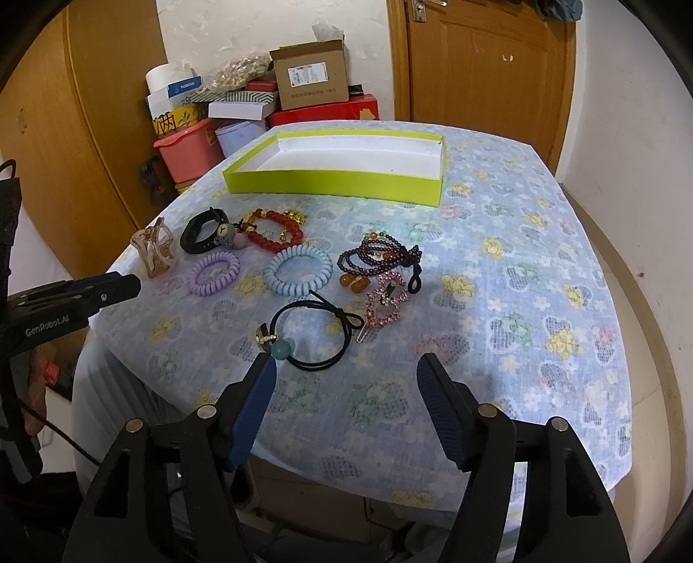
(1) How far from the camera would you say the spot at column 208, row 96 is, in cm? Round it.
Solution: It's about 67 cm away.
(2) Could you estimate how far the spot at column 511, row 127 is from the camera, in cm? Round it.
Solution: 93 cm or so.
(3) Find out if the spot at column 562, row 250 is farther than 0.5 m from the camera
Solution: no
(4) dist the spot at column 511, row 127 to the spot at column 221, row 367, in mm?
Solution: Best guess: 1467 mm.
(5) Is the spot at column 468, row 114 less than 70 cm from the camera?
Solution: no
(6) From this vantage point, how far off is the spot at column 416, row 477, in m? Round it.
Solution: Roughly 0.11 m.
